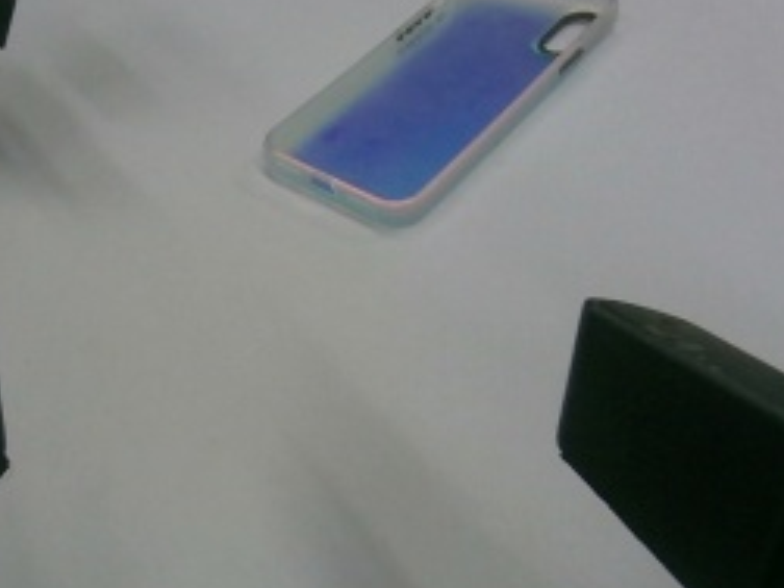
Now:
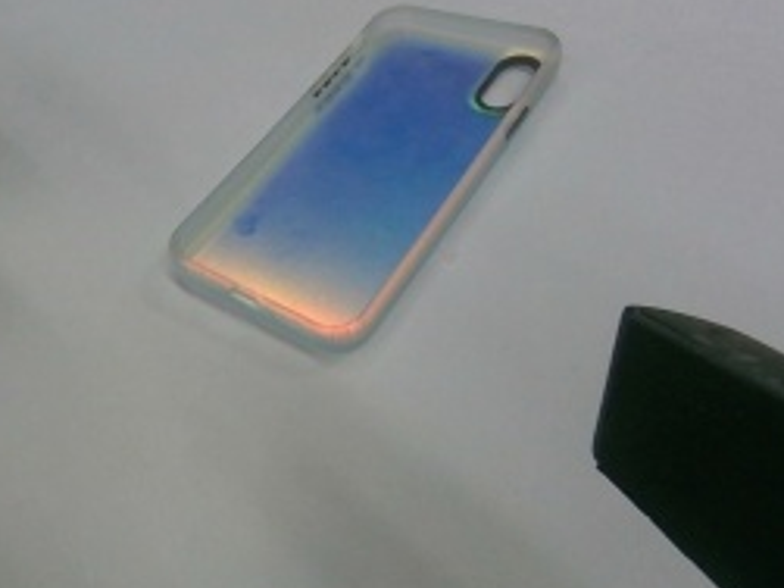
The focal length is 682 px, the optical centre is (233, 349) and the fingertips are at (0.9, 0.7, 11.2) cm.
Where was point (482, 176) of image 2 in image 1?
[534, 104]
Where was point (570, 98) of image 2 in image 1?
[622, 47]
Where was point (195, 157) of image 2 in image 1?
[291, 84]
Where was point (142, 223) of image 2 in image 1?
[242, 130]
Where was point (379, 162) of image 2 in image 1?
[447, 91]
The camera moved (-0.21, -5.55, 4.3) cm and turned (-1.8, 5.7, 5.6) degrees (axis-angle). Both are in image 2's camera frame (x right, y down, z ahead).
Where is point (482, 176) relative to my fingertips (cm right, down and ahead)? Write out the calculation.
Same point in image 1: (534, 104)
Lens distortion: small
With the camera's turn undone = (534, 104) rotated by (1.8, -5.7, -5.6) degrees = (434, 64)
Parallax in y = 64 - 176 = -112 px
Pixels from centre = 64 - 349 = -285 px
Depth = (focal length * move down - pixels from centre * move ahead) / parallax = (682 * (-5.55) - (-285) * 4.3) / (-112) = (-3785.1 - (-1225.5)) / (-112) = -2559.6 / (-112) = 22.9 cm
Right of the camera = (x - centre x) * depth / focal length = (482 - 233) * 22.9 / 682 = 8.4 cm
Down from the camera = (y - centre y) * depth / focal length = (176 - 349) * 22.9 / 682 = -5.8 cm
Offset = (right, down, depth) - fingertips = (8.4, -5.8, 22.9) - (0.9, 0.7, 11.2) = (7.5, -6.5, 11.7) cm
Between the fingers? no
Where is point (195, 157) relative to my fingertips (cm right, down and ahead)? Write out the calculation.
Same point in image 1: (291, 84)
Lens distortion: small
With the camera's turn undone = (291, 84) rotated by (1.8, -5.7, -5.6) degrees = (196, 58)
Parallax in y = 58 - 157 = -99 px
Pixels from centre = 58 - 349 = -291 px
Depth = (focal length * move down - pixels from centre * move ahead) / parallax = (682 * (-5.55) - (-291) * 4.3) / (-99) = (-3785.1 - (-1251.3)) / (-99) = -2533.8 / (-99) = 25.6 cm
Right of the camera = (x - centre x) * depth / focal length = (195 - 233) * 25.6 / 682 = -1.4 cm
Down from the camera = (y - centre y) * depth / focal length = (157 - 349) * 25.6 / 682 = -7.2 cm
Offset = (right, down, depth) - fingertips = (-1.4, -7.2, 25.6) - (0.9, 0.7, 11.2) = (-2.3, -7.9, 14.4) cm
Between the fingers? no
